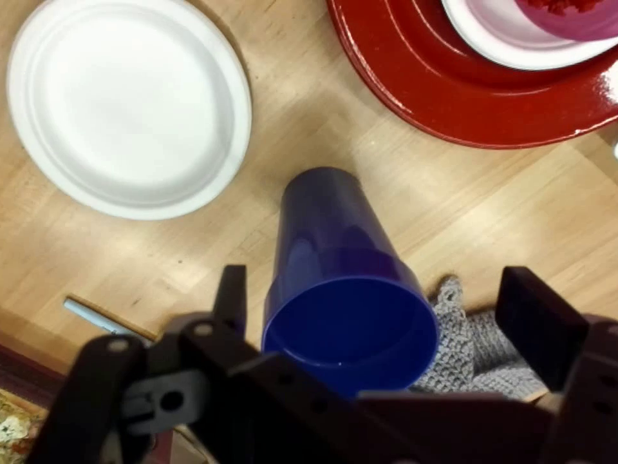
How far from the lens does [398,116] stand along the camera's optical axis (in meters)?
0.305

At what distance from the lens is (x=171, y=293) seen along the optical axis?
1.313 ft

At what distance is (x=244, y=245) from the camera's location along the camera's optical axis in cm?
37.8

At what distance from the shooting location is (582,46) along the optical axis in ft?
0.982

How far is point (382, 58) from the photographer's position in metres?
0.290

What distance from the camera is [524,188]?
0.366 metres

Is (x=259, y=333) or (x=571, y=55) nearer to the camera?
(x=571, y=55)

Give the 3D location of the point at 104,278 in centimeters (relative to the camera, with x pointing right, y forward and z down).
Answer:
(-17.1, 38.9, 3.9)

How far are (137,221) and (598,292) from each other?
39.6 centimetres

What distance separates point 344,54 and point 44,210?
0.249 meters

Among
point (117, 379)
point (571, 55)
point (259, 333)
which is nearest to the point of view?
point (117, 379)

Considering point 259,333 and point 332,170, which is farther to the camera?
point 259,333

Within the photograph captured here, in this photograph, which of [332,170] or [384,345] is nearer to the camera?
[384,345]

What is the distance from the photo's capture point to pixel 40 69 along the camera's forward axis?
28.5 cm

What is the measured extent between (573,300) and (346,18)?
0.320 metres

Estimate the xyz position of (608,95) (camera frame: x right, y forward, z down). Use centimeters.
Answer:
(19.1, 31.2, -8.8)

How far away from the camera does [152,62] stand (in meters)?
0.294

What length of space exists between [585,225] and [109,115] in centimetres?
36.8

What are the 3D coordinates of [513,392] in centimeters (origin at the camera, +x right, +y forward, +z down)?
(17.8, 42.2, 14.0)

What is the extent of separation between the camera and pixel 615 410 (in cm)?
8.5

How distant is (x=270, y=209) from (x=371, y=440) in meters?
0.296

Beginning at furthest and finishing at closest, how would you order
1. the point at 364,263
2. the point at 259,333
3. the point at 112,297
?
the point at 259,333 → the point at 112,297 → the point at 364,263

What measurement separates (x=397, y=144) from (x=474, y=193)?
0.248 feet
